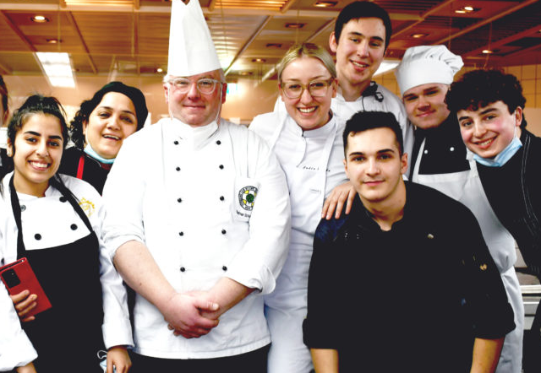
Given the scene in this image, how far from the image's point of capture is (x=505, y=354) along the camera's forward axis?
2.06 m

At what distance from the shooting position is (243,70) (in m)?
5.26

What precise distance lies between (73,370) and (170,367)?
0.96ft

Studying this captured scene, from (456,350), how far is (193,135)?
1028mm

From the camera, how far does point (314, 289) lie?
5.11 feet

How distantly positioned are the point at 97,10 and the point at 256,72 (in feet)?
5.56

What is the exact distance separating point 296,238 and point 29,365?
0.95 meters

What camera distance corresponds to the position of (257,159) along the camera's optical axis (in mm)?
1776

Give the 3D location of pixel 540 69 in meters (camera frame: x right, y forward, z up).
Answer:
(3.89, 8.23, 1.69)

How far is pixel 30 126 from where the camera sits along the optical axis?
1608mm

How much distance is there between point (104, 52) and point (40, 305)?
5177 mm

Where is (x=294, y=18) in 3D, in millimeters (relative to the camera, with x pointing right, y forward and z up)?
(237, 5626, 1724)

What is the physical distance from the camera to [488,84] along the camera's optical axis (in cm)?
170

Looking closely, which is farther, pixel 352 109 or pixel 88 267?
pixel 352 109

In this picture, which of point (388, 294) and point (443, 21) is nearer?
point (388, 294)

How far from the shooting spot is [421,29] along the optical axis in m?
6.27

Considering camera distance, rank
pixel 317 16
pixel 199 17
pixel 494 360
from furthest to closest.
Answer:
1. pixel 317 16
2. pixel 199 17
3. pixel 494 360

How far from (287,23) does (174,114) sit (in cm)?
422

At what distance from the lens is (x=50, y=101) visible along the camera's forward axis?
1690 millimetres

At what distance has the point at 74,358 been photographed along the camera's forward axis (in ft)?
5.18

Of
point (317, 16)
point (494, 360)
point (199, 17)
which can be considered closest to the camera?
point (494, 360)

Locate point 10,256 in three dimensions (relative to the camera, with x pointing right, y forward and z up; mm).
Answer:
(-783, 1543, -212)
